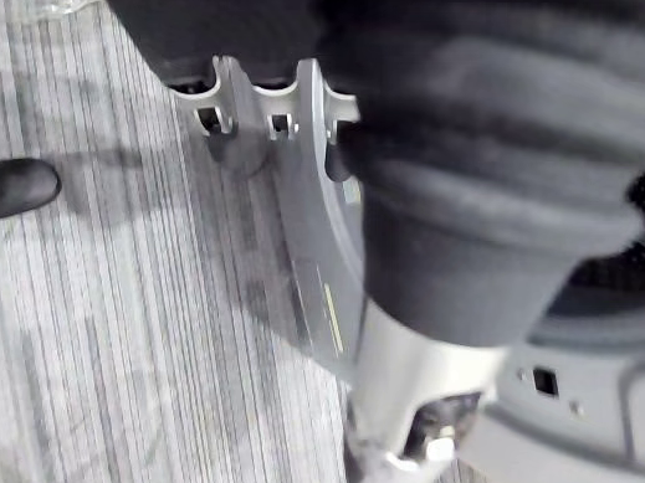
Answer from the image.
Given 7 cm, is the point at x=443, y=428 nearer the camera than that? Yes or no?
no
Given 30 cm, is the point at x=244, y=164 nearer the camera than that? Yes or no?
no
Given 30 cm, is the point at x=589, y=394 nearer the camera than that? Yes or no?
yes
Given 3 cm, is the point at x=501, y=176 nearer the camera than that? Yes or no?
no
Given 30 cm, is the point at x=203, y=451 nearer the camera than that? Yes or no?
no
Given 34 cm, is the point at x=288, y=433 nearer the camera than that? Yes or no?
no
